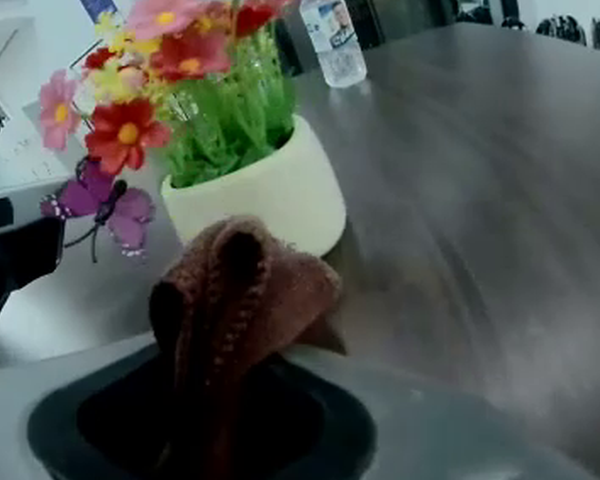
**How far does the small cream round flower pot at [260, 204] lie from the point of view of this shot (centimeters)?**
13.9 cm

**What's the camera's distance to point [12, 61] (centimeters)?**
117.6 cm

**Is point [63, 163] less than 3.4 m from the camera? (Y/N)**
Y

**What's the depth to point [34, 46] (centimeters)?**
118.0 cm

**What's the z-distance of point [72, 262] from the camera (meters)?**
0.279 m

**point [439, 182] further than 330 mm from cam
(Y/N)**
N

